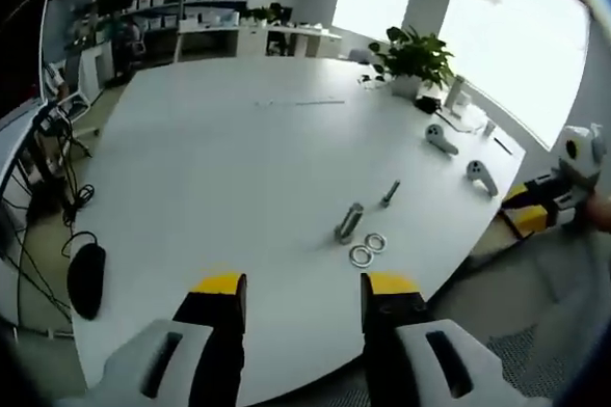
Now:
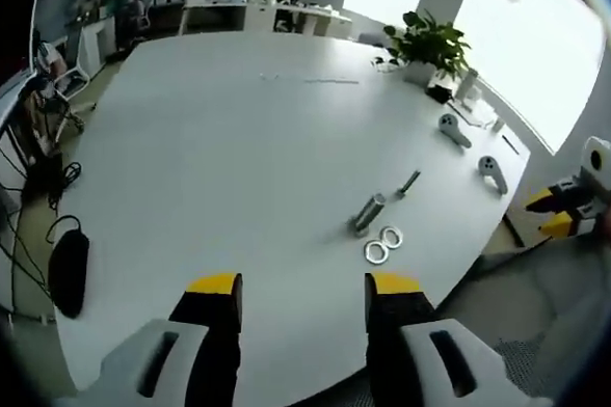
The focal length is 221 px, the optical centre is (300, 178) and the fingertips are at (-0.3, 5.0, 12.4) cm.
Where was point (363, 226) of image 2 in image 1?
[347, 234]
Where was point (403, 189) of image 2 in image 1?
[386, 198]
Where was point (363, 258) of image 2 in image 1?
[349, 262]
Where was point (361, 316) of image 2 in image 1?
[356, 316]
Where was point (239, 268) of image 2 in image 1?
[239, 272]
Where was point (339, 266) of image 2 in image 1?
[327, 270]
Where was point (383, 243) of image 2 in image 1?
[368, 248]
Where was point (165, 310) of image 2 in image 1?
[172, 312]
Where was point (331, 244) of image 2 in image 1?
[320, 251]
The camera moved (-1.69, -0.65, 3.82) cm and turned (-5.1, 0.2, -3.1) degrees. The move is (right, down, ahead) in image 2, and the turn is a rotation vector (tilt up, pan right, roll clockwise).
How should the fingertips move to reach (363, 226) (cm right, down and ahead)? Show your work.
Same point in image 1: (347, 234)
Lens distortion: small
Without the rotation = (347, 234) rotated by (5.1, -0.2, 3.1) degrees = (343, 216)
Parallax in x = 343 − 363 = -20 px
Pixels from centre = 343 − 300 = 43 px
Depth = (focal length × move right − pixels from centre × move ahead) ÷ parallax = (221 × (-1.69) − 43 × 3.82) ÷ (-20) = (-373.49 − 164.26) ÷ (-20) = -537.75 ÷ (-20) = 26.9 cm
Right of the camera ≈ 8.0 cm
Down from the camera ≈ 6.2 cm
Offset = (right, down, depth) − fingertips = (8.0, 6.2, 26.9) − (-0.3, 5.0, 12.4) = (8.3, 1.2, 14.5) cm
Between the fingers? no
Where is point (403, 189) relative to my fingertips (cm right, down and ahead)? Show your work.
Same point in image 1: (386, 198)
Lens distortion: too large to triangulate
Depth ≈ 32.7 cm
Right of the camera ≈ 16.6 cm
Down from the camera ≈ 1.8 cm
Offset = (right, down, depth) − fingertips = (16.6, 1.8, 32.7) − (-0.3, 5.0, 12.4) = (16.9, -3.2, 20.3) cm
Between the fingers? no
